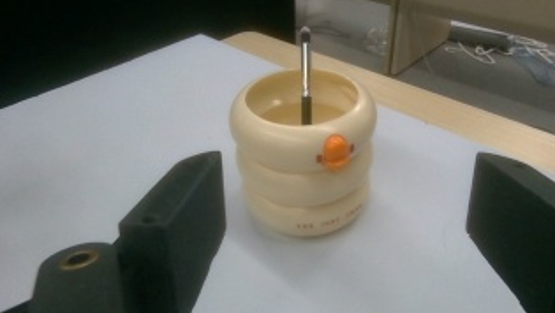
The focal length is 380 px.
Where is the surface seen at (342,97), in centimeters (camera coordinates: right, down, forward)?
(5.0, -4.5, 28.8)

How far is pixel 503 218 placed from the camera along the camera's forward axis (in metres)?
0.08

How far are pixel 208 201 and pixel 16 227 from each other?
0.31 metres

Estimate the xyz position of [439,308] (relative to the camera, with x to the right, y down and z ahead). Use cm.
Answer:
(10.6, 10.0, 24.3)

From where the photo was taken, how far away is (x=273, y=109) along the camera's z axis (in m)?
0.30

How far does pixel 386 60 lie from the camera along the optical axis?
72.46 inches

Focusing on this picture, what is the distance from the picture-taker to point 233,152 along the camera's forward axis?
382 mm

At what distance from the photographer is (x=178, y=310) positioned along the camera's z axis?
73mm

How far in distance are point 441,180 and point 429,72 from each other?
174.6 centimetres

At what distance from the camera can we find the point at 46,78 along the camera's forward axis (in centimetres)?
90.9

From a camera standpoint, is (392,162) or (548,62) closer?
(392,162)

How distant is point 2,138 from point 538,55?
2.38 metres

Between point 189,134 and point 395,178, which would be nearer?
point 395,178

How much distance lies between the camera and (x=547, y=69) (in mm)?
1855

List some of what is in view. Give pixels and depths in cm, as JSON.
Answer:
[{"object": "small orange knob", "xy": [335, 150], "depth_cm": 23.4}]

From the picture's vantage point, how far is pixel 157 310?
73 millimetres

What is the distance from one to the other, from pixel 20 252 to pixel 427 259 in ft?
1.00

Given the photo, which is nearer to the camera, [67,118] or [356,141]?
[356,141]
